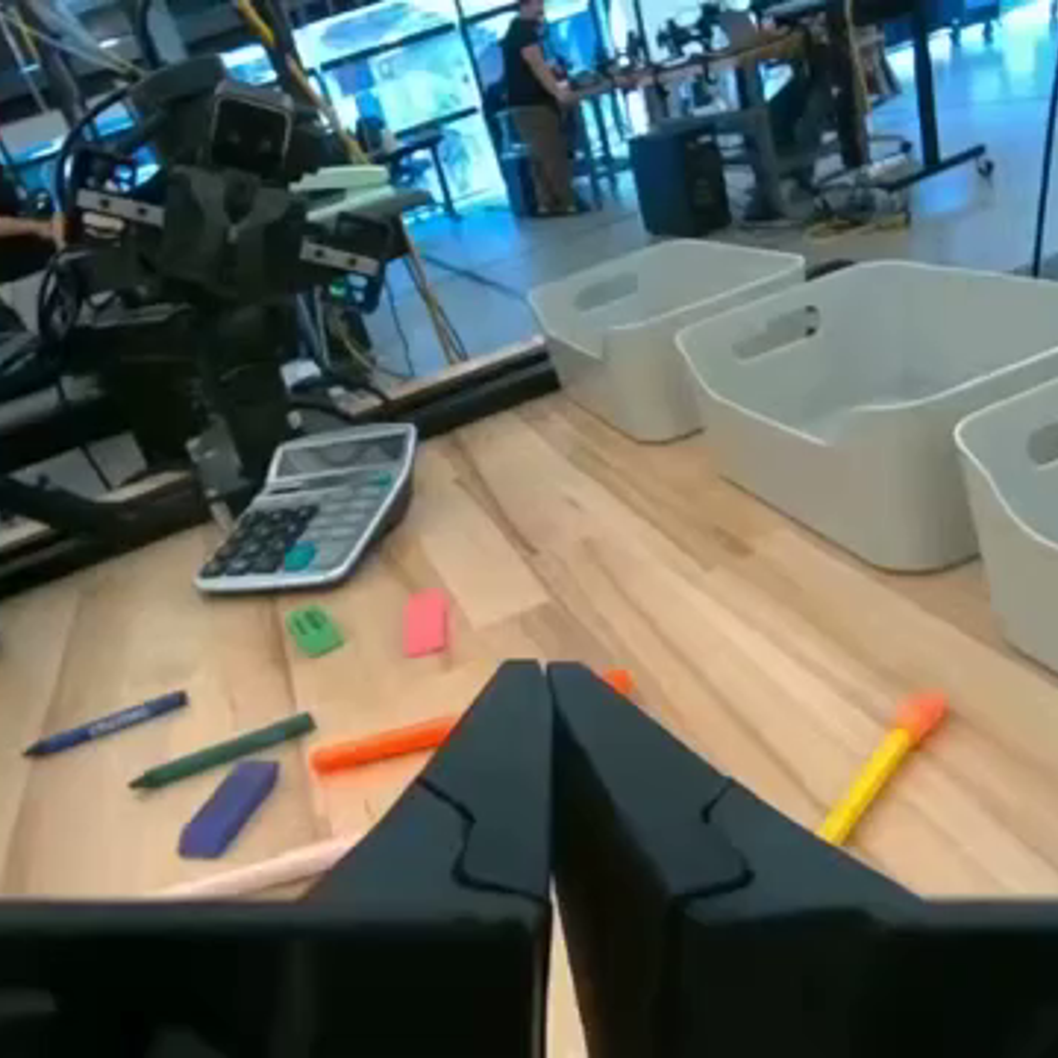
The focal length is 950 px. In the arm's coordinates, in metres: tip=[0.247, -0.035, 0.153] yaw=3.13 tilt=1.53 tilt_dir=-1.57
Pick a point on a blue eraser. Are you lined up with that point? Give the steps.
Blue eraser: pixel (210, 836)
Spot straight below the gripper: below the picture
Error right in the picture: about -0.168 m
Error up in the picture: about 0.211 m
Picture right, in the arm's axes = (cos(yaw), sin(yaw)) = (cos(3.13), sin(3.13)) = (-1.000, 0.012)
Picture up, in the arm's axes = (-sin(yaw), cos(yaw)) = (-0.012, -1.000)
Move = error right * picture right + error up * picture up = -0.168 * (-1.000, 0.012) + 0.211 * (-0.012, -1.000) = (0.165, -0.213) m
Target = tip + move = (0.247, -0.035) + (0.165, -0.213) = (0.412, -0.248) m
Distance to move = sqrt(0.165^2 + (-0.213)^2) = 0.269 m
Lined up (within 0.02 m)? 0.269 >= 0.02, so no
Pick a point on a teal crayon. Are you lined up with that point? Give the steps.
Teal crayon: pixel (301, 724)
Spot straight below the gripper: below the picture
Error right in the picture: about -0.138 m
Error up in the picture: about 0.273 m
Picture right, in the arm's axes = (cos(yaw), sin(yaw)) = (cos(3.13), sin(3.13)) = (-1.000, 0.012)
Picture up, in the arm's axes = (-sin(yaw), cos(yaw)) = (-0.012, -1.000)
Move = error right * picture right + error up * picture up = -0.138 * (-1.000, 0.012) + 0.273 * (-0.012, -1.000) = (0.135, -0.275) m
Target = tip + move = (0.247, -0.035) + (0.135, -0.275) = (0.382, -0.310) m
Distance to move = sqrt(0.135^2 + (-0.275)^2) = 0.306 m
Lined up (within 0.02 m)? 0.306 >= 0.02, so no
